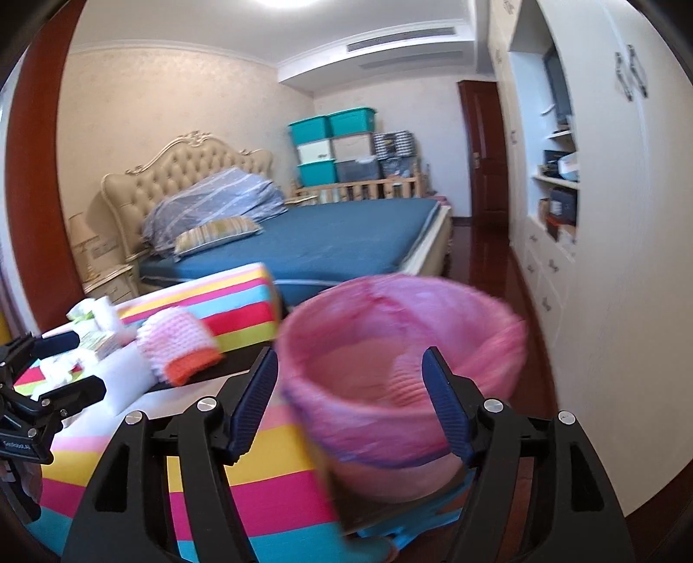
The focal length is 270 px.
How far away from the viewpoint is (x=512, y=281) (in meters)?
1.862

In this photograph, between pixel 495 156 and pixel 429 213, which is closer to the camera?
pixel 429 213

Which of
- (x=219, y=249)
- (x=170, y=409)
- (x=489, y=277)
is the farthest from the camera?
(x=489, y=277)

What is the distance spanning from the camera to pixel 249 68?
2.423 m

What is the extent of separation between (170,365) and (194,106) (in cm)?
292.0

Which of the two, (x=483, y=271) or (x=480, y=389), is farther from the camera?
(x=483, y=271)

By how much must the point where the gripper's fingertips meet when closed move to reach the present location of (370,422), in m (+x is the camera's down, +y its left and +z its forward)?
(0.051, -0.013, 0.026)

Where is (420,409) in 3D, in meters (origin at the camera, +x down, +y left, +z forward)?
(0.079, -0.045, 0.153)

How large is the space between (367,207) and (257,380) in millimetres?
1851

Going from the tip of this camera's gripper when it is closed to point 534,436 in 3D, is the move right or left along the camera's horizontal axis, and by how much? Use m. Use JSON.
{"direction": "right", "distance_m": 0.055}

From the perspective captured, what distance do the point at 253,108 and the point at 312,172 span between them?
1.231 meters

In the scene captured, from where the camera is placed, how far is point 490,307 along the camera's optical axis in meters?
0.258

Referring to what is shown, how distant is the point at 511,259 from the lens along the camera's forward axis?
2.242m

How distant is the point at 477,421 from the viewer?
67 millimetres

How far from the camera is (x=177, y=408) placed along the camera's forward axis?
203 millimetres

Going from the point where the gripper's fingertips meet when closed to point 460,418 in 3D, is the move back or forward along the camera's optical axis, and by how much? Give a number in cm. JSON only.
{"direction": "back", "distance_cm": 5.9}

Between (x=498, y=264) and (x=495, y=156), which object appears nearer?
(x=498, y=264)

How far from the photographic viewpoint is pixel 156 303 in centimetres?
44.5

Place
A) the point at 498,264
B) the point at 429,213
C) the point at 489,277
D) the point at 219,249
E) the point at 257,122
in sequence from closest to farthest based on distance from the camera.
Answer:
the point at 219,249 → the point at 429,213 → the point at 489,277 → the point at 498,264 → the point at 257,122

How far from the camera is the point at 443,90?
289.5 cm

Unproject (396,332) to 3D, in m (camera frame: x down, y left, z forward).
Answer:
(0.067, -0.068, 0.377)

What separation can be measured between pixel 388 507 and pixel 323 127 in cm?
366.5

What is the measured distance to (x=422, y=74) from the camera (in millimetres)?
2882

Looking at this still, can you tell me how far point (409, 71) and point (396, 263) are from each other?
375.8 cm

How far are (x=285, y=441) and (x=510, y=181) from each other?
2.801 metres

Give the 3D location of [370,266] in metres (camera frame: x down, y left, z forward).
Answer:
(-0.065, -0.069, 0.875)

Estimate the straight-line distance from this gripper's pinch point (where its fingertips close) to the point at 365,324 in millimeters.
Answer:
236
